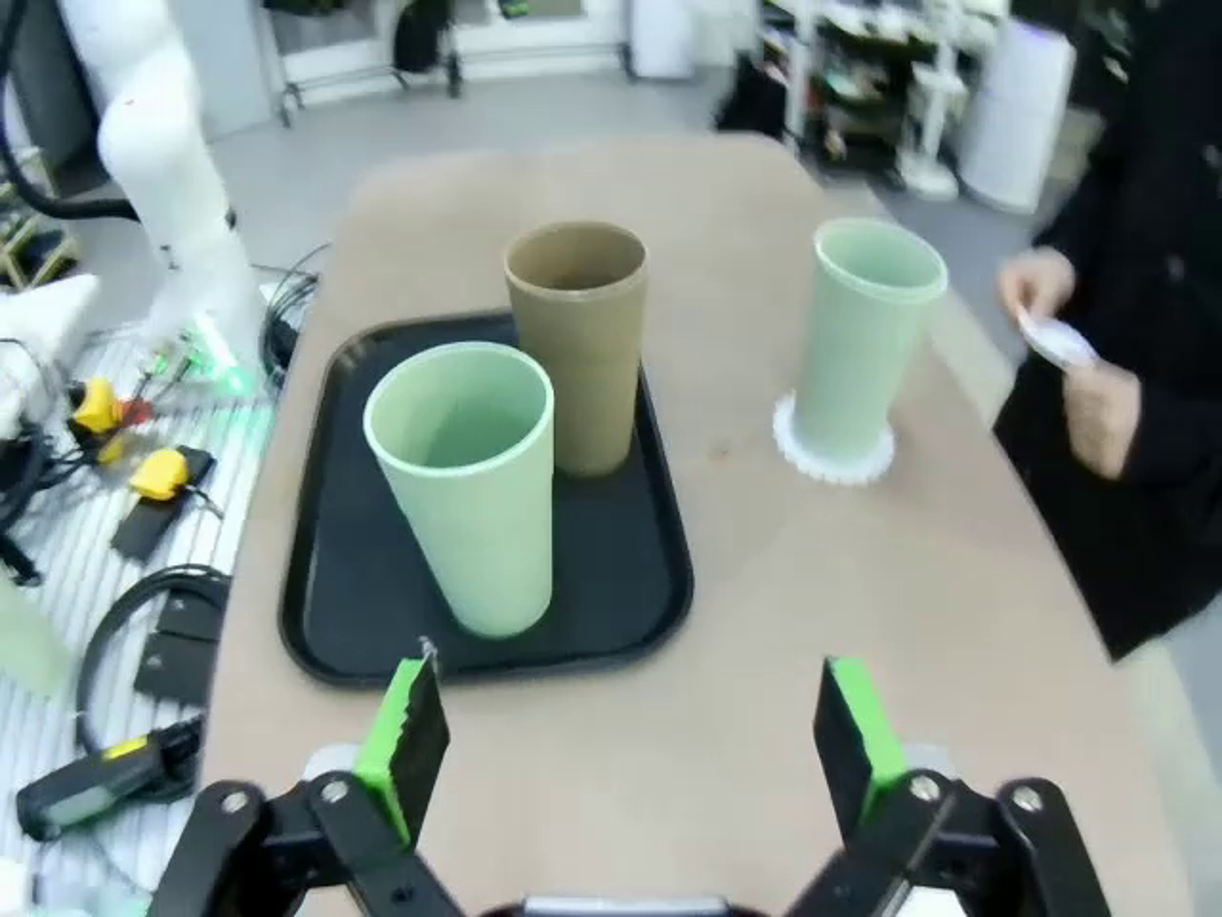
the mint cup at (461, 415) width: 0.076 metres.
farther target (the lacy white coaster at (860, 472), the tray at (363, 600)): The lacy white coaster.
distance from camera to the tan cup at (596, 342): 0.392 metres.
